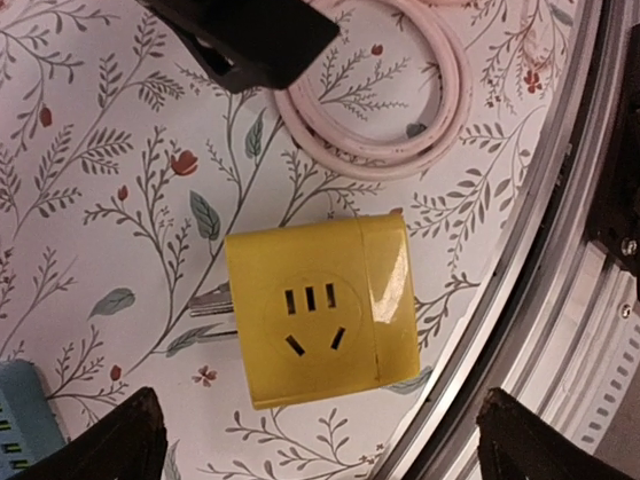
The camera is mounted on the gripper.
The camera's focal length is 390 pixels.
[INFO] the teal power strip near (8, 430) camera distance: 12 cm
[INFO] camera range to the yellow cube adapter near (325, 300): 12 cm
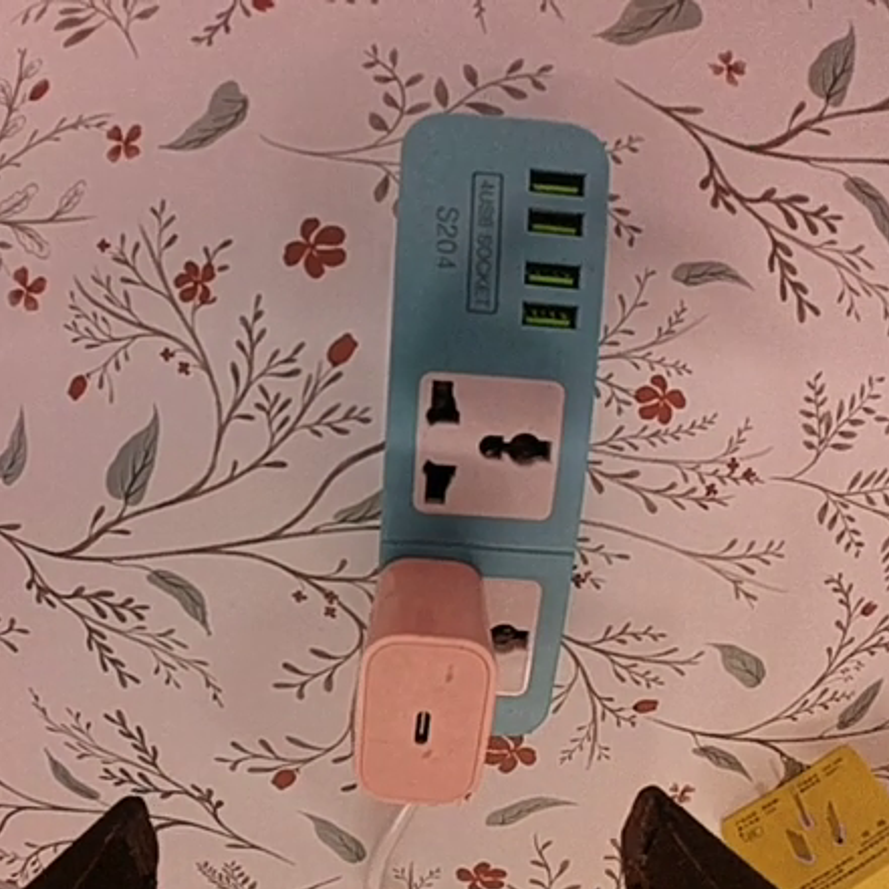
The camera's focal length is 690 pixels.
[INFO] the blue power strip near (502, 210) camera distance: 15 cm
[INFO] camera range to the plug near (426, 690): 13 cm
